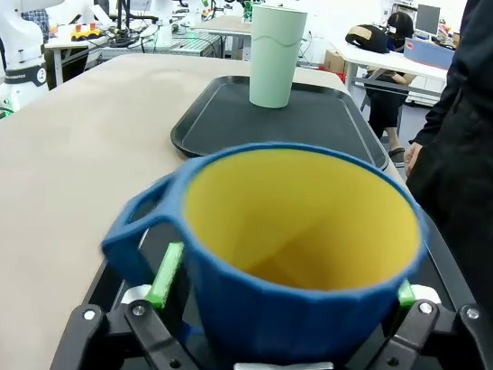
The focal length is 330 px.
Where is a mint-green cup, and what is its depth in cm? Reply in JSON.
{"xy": [277, 26], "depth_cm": 44.9}
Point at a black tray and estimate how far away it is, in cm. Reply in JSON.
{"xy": [321, 116], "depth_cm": 51.7}
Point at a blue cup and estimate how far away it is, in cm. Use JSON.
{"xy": [305, 239], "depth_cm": 13.2}
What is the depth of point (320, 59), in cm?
462.6
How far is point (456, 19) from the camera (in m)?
4.129
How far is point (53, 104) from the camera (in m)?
0.463
